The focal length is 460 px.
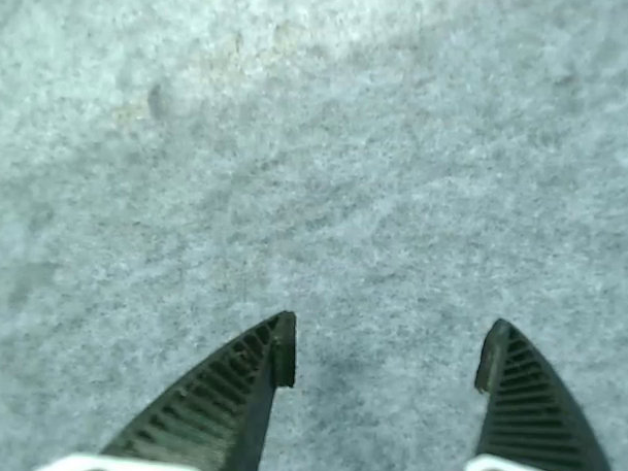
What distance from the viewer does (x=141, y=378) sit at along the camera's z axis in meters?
0.138

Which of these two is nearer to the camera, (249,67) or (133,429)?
(133,429)

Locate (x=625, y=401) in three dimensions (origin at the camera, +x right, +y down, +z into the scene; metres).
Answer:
(0.083, 0.045, 0.123)

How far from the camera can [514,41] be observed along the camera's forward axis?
129 mm

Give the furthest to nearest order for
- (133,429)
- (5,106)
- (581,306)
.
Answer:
(5,106)
(581,306)
(133,429)

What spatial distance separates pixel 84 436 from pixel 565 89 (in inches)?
6.70

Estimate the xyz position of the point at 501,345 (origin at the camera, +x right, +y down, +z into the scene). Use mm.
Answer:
(43, 25, 106)

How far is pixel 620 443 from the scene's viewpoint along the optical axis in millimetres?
123

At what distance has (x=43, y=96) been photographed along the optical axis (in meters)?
0.145

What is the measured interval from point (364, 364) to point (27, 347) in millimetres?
101

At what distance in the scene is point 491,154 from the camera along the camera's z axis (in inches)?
5.07

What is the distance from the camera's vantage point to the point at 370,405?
0.130 m

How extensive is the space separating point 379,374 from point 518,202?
0.201 ft

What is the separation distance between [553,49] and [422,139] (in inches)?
1.69

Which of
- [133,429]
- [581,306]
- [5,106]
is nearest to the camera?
[133,429]

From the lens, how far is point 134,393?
13.8 centimetres

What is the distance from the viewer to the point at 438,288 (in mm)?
129

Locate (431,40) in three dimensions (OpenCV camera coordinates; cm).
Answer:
(3.3, -5.5, 13.2)

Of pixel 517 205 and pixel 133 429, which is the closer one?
pixel 133 429

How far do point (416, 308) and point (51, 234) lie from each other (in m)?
0.111

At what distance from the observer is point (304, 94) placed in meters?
0.135

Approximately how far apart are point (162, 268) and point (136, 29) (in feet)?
0.238
